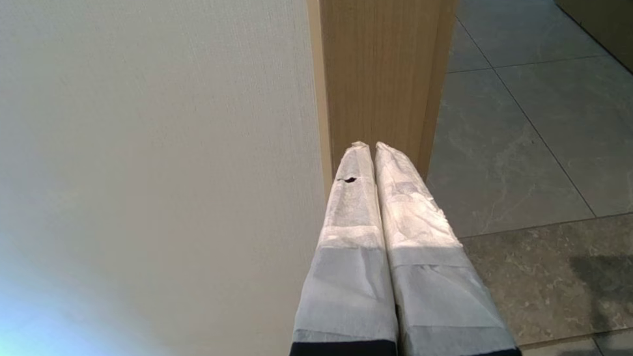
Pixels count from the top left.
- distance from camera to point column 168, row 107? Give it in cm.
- 29.1 centimeters
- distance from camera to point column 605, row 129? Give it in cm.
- 109.7 centimeters
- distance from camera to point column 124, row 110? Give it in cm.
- 29.0 centimeters
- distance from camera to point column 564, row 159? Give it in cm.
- 103.3 centimeters
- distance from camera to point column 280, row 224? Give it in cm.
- 39.2 centimeters
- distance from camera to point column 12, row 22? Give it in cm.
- 24.2 centimeters
